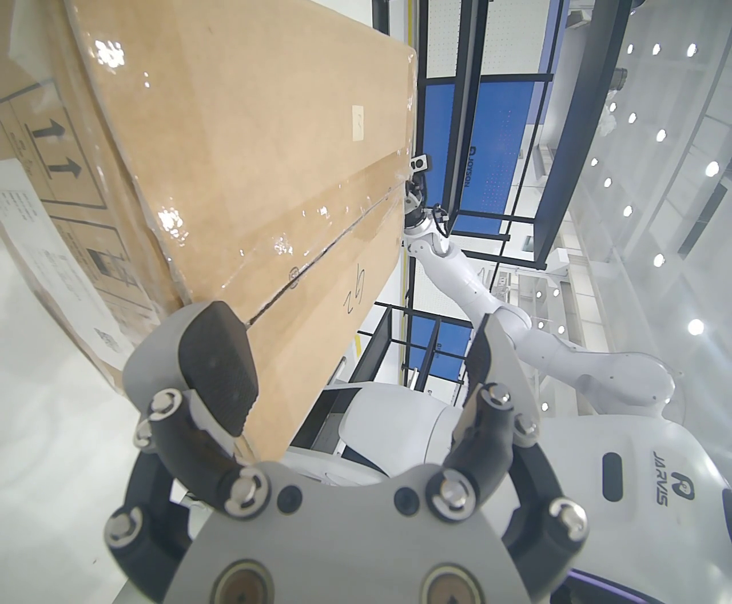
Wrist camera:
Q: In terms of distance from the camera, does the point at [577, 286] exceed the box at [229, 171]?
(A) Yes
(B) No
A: A
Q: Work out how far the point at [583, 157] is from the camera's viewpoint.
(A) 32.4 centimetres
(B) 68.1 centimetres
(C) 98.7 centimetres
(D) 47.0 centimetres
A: B
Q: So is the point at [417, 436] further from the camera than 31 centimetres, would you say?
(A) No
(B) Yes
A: B
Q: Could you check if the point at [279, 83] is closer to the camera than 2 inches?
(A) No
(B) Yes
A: A
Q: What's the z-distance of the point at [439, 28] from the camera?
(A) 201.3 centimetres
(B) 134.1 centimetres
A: A
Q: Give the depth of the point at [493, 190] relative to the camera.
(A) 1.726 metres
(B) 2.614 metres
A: B
